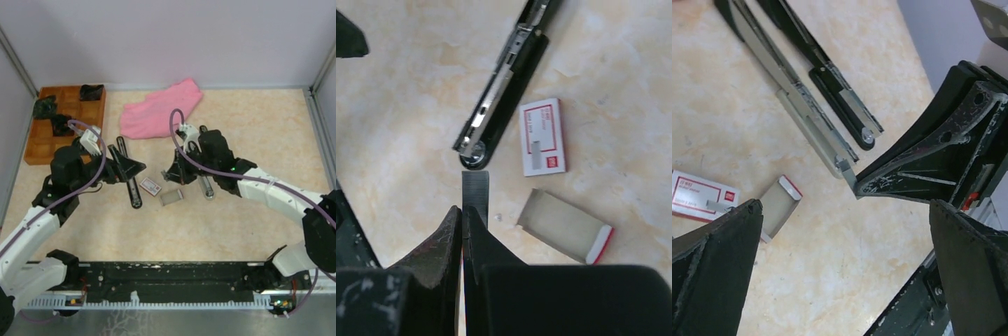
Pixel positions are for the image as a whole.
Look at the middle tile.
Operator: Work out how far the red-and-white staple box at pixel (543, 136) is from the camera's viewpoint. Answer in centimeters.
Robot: Roughly 27.6 cm.
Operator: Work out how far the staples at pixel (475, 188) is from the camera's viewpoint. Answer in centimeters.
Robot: Roughly 14.3 cm.
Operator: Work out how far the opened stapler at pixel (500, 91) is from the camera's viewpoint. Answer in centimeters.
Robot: Roughly 29.2 cm.
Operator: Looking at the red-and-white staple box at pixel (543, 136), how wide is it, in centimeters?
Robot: Best guess: 3.8 cm.
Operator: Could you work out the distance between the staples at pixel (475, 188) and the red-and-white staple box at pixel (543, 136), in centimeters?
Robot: roughly 15.3 cm
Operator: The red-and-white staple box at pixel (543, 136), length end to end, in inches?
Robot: Around 2.7 in long.
